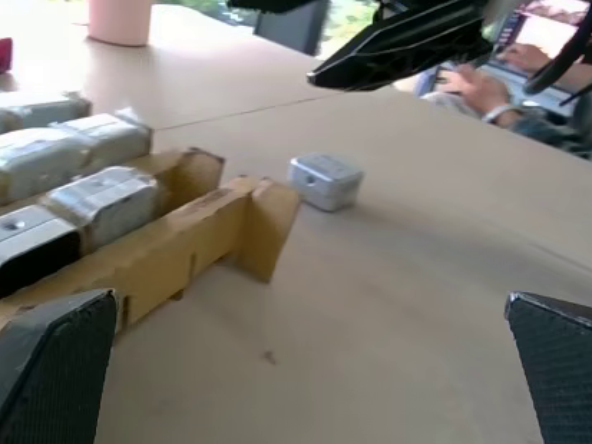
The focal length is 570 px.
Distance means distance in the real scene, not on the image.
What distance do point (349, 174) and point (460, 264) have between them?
9.0 cm

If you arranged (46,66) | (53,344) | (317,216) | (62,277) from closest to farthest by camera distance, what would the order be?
(53,344), (62,277), (317,216), (46,66)

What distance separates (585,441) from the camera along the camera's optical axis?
7.9cm

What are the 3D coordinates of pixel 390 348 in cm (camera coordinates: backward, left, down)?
(-25.5, -4.2, 5.7)

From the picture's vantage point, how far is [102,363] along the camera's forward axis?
8.9cm

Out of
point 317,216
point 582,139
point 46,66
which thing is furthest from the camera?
point 582,139

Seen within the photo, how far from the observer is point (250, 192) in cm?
27.1

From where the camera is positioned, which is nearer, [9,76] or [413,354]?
[413,354]

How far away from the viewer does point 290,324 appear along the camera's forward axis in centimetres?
24.9

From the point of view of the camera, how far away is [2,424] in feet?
0.188

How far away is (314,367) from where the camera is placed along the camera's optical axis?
9.04 inches

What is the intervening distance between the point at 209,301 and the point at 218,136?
0.218 meters

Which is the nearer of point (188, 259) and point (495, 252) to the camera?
point (188, 259)

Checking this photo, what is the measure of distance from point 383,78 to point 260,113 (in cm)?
24.4

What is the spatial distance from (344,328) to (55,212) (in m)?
0.134

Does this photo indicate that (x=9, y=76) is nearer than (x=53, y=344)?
No

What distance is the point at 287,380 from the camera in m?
0.218

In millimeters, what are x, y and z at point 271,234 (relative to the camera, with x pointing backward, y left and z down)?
(-270, 12, 6)

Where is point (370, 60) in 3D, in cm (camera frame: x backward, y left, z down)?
(-27.3, -3.4, -7.4)

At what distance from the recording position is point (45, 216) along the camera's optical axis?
0.632 feet

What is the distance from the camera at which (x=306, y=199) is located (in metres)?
0.374

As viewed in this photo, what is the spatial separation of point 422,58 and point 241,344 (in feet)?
0.522

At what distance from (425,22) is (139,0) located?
1.393 ft
